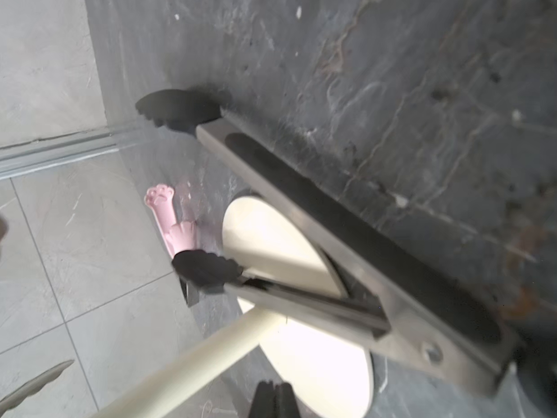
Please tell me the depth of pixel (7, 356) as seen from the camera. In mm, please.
451 millimetres.

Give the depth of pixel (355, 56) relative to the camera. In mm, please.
93 millimetres.

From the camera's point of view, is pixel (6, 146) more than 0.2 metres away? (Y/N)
Y.

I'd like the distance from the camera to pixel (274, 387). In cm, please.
9 centimetres.

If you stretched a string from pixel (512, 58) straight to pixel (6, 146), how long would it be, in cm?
69 centimetres.

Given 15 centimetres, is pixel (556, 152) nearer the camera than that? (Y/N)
Y.

